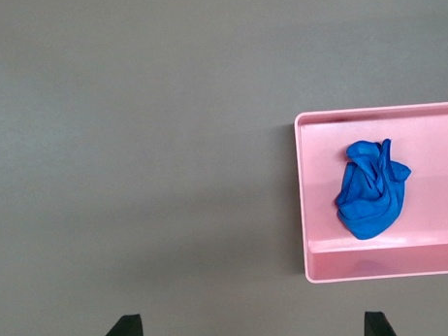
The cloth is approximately 9.8 cm in width.
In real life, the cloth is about 16.1 cm long.
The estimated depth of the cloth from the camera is 57.9 cm.
